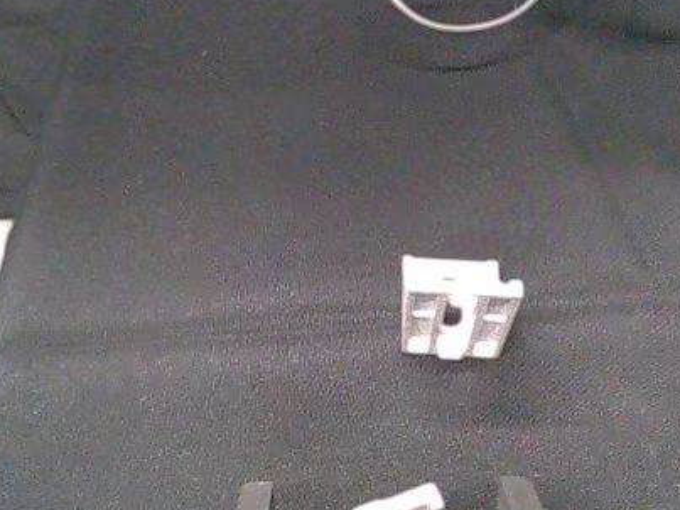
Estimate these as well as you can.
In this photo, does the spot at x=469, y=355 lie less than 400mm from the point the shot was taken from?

yes

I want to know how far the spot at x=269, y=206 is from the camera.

275mm

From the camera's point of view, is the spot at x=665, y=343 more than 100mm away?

yes

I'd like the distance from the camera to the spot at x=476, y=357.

231mm

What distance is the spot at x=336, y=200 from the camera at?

276mm

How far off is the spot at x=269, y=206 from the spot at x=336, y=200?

28mm

